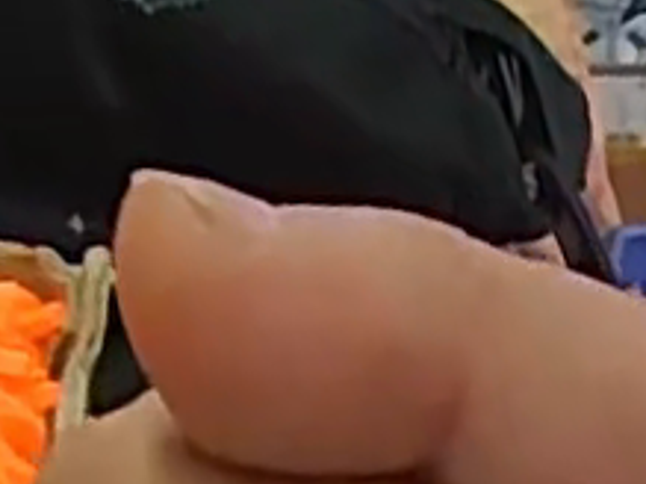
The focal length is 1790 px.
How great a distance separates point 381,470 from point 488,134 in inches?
16.01

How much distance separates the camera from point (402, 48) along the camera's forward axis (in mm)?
538

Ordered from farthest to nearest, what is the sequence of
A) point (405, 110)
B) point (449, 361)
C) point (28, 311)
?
point (405, 110) → point (28, 311) → point (449, 361)

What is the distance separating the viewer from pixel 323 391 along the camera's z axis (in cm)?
13.8

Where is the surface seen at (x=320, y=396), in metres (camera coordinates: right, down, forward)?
(0.000, 0.012, 0.138)

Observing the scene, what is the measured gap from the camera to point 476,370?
138 millimetres

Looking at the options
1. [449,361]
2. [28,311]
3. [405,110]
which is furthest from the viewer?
[405,110]

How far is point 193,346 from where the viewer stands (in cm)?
14.1

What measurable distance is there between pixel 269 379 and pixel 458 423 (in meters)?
0.015

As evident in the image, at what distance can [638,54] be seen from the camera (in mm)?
1810

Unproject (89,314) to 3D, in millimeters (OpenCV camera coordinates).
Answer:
(-55, 17, 440)

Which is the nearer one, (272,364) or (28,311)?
(272,364)

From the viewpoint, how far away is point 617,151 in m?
1.793

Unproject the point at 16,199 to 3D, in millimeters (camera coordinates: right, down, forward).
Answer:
(-95, -14, 583)

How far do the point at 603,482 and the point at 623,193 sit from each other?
169.0cm

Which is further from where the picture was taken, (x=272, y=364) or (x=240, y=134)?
(x=240, y=134)

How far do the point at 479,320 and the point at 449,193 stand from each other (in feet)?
1.330

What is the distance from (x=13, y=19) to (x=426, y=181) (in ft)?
0.465

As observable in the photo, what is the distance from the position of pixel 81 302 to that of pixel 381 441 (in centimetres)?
31.4

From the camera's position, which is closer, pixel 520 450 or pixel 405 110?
pixel 520 450

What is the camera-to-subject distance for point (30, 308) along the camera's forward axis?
0.462 metres

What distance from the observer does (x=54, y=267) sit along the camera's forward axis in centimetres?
47.1

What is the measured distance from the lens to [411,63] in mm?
538
